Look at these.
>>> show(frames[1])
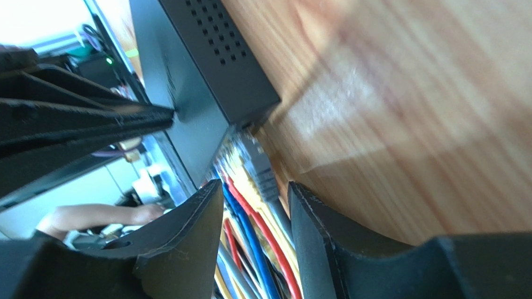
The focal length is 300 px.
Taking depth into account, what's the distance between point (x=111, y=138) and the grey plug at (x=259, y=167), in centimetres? About 8.7 cm
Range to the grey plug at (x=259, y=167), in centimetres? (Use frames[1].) About 14.6 cm
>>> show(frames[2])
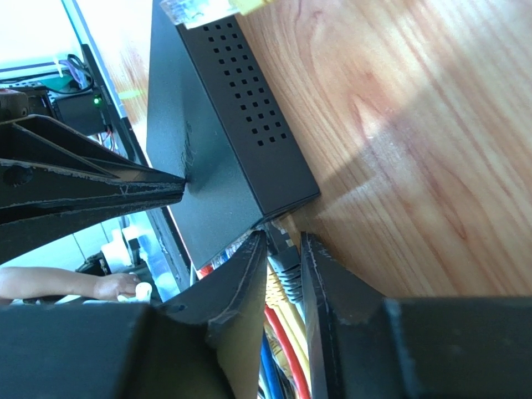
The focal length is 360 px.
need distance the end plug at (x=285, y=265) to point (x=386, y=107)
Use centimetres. About 8.0 cm
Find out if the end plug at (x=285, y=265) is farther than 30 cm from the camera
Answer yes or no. No
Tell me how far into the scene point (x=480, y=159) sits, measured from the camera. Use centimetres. About 7.3 cm
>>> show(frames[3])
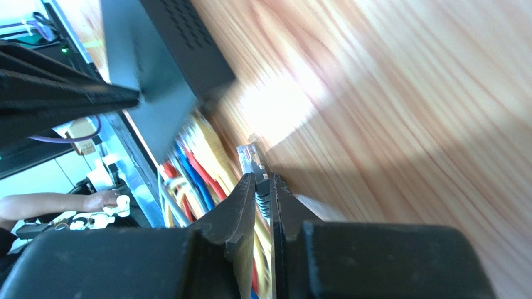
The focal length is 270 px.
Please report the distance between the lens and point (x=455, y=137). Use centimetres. About 7.1 cm
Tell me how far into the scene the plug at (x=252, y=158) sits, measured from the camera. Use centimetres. About 14.7 cm
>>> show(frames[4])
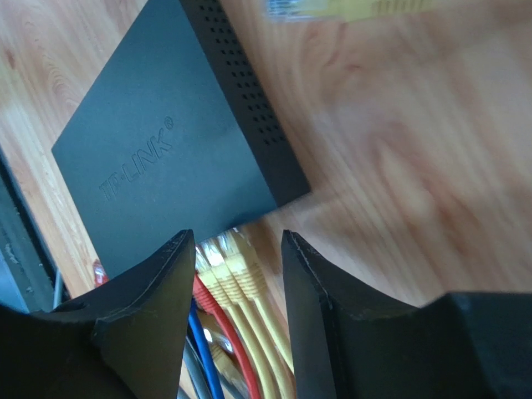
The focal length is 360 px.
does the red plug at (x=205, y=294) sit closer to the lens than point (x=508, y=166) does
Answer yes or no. No
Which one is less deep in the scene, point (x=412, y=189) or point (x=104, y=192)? Point (x=412, y=189)
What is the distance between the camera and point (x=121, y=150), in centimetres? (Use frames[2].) About 53.6 cm
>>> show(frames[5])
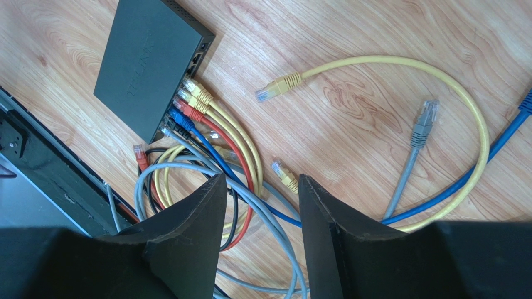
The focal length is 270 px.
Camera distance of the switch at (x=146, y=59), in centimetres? About 28.9 cm
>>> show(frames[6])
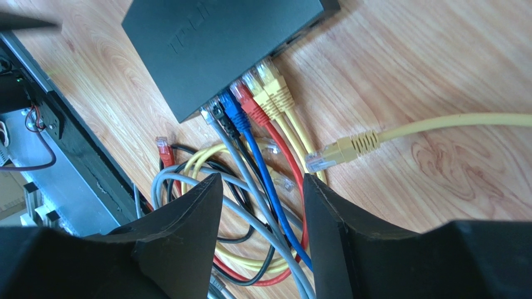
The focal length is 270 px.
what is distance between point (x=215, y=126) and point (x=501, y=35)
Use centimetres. About 18.5 cm
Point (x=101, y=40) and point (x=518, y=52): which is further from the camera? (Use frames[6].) Point (x=101, y=40)
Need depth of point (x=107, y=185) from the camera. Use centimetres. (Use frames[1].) About 431.7 cm
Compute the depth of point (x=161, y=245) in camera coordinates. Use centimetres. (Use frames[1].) About 7.0 cm
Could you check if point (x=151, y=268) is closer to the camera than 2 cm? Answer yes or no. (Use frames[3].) No
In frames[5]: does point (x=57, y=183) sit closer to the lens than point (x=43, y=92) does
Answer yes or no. No
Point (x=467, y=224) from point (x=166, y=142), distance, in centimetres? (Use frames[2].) About 17.1 cm
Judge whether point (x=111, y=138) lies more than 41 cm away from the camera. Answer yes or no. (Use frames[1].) No
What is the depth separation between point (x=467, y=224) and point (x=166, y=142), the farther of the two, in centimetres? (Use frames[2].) About 12.9 cm
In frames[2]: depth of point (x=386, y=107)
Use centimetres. About 9.1 cm
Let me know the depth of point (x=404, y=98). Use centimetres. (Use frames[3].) About 7.7 cm
